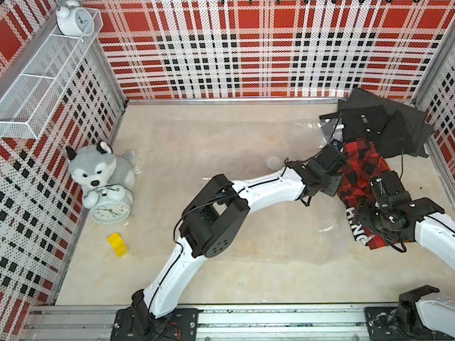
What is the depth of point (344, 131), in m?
1.05
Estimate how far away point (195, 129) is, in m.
1.15
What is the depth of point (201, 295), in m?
0.80
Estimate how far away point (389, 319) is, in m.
0.75
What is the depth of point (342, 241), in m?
0.86
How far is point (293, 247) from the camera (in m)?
0.87
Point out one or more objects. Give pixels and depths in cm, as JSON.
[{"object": "aluminium mounting rail", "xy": [327, 327], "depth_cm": 76.1}]
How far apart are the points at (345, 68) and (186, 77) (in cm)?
61.2
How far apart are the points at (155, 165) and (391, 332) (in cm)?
81.1
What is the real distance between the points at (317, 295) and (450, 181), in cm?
62.4
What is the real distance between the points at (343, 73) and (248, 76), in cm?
36.8
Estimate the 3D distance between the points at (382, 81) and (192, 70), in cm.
74.4
